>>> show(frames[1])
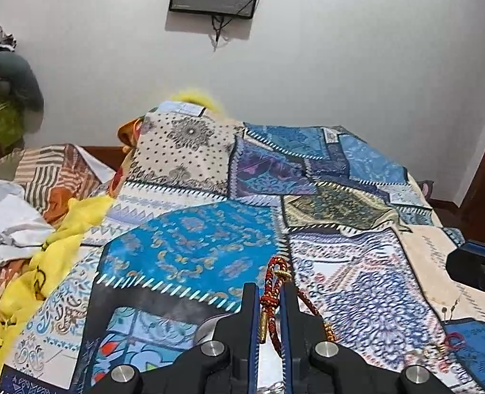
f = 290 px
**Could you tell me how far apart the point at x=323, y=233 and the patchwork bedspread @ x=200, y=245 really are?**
0.180 metres

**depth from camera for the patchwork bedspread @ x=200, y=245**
0.359 metres

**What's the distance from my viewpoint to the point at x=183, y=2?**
1.106 metres

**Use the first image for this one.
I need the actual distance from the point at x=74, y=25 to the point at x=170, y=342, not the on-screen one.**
1.569 metres

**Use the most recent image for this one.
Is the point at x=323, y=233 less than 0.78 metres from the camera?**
yes

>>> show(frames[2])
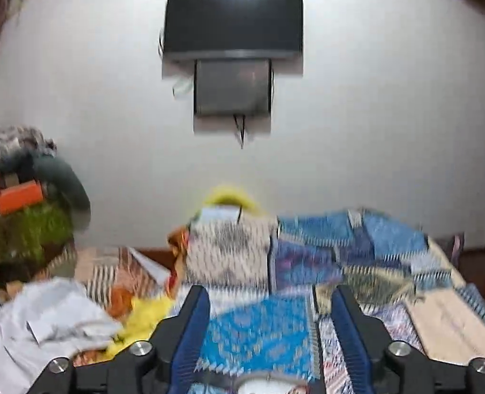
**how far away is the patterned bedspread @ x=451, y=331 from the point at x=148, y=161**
1.561 metres

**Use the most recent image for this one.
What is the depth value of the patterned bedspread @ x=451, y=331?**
0.369 metres

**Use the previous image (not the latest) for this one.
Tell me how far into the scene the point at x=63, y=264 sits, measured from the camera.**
0.355 metres

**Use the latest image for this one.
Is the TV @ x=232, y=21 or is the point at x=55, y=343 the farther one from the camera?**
the TV @ x=232, y=21

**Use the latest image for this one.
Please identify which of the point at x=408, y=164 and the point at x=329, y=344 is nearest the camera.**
the point at x=329, y=344

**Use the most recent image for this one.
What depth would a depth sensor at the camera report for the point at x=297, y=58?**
1.446 metres

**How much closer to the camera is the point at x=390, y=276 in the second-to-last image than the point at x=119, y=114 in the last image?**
1.212 metres

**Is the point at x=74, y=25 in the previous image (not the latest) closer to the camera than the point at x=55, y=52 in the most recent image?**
yes

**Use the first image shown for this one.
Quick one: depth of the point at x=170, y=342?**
0.241 metres

